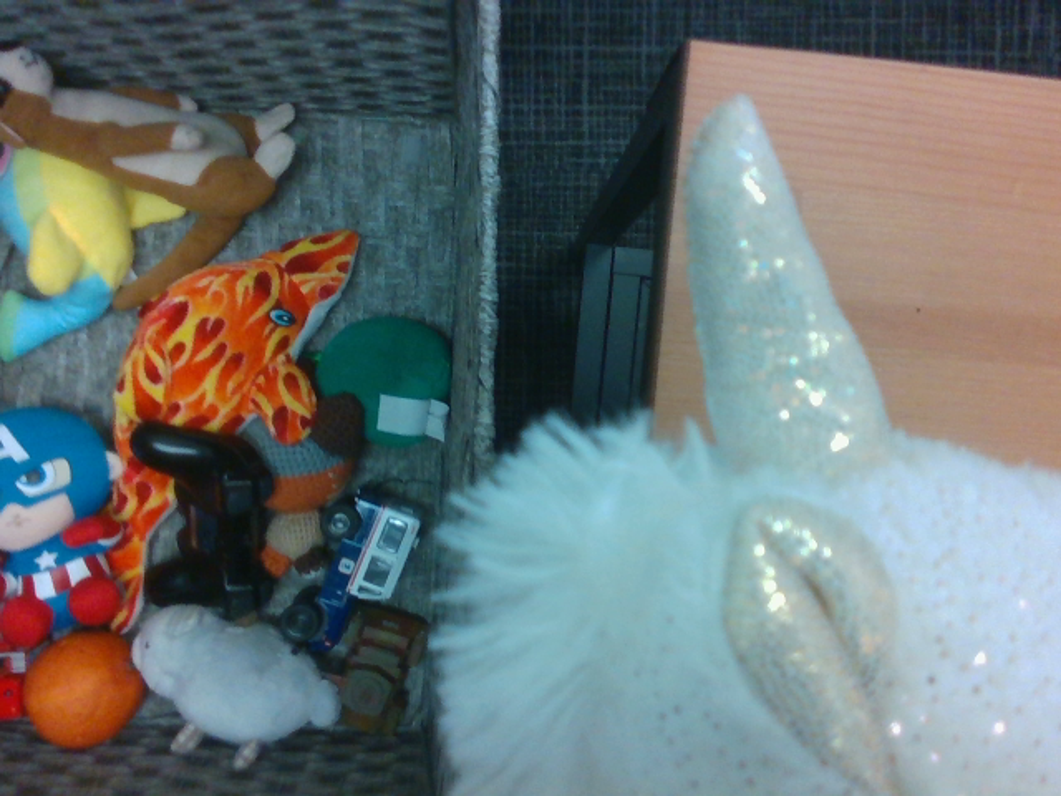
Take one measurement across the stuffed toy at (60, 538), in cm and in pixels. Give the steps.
Actual size ≈ 14.7 cm
Opposite edges: (60, 410), (60, 630)
Size in the image = 630 − 410 = 220 px
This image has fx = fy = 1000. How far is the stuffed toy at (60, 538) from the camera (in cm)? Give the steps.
Depth = focal length × actual size ÷ size in the image = 1000 × 14.7 ÷ 220 = 66.8 cm
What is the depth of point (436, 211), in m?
0.729
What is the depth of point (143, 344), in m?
0.641
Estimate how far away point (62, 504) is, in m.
0.655
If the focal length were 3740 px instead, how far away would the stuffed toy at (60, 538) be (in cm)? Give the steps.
Depth = focal length × actual size ÷ size in the image = 3740 × 14.7 ÷ 220 = 249.9 cm
